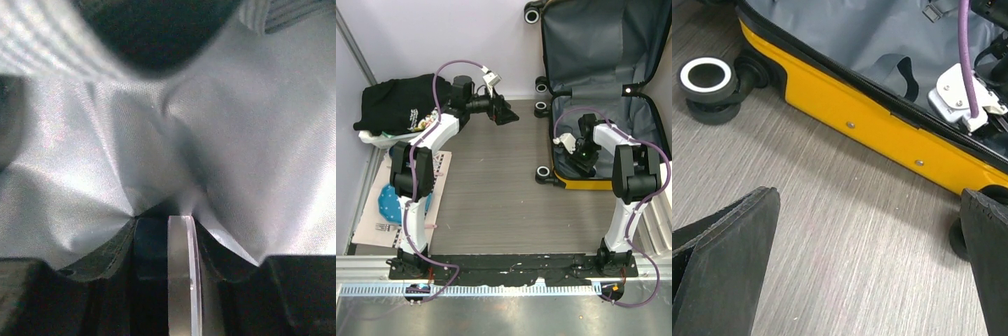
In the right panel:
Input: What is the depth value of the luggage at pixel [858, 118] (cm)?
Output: 34.9
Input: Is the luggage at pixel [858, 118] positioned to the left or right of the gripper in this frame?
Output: left
